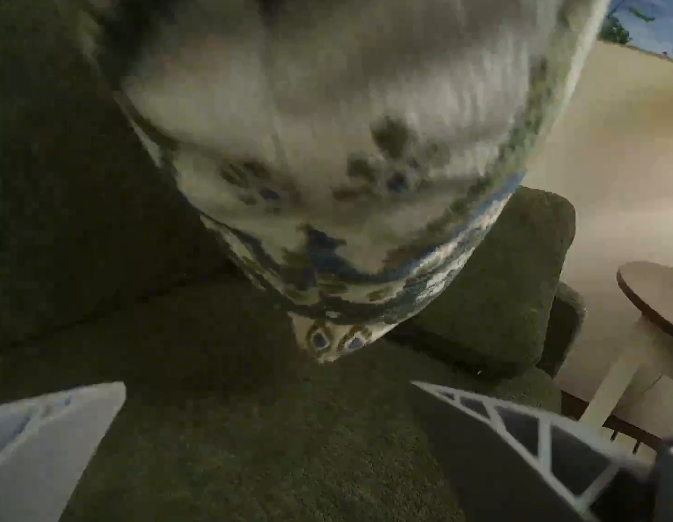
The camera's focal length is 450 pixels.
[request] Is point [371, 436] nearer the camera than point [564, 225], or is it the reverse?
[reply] Point [371, 436]
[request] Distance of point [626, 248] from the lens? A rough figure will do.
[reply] 56 inches
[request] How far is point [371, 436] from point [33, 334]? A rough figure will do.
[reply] 16 inches
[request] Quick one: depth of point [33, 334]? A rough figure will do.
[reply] 19 inches
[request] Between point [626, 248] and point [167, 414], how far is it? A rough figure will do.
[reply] 59 inches
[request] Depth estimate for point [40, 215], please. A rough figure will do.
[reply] 18 inches
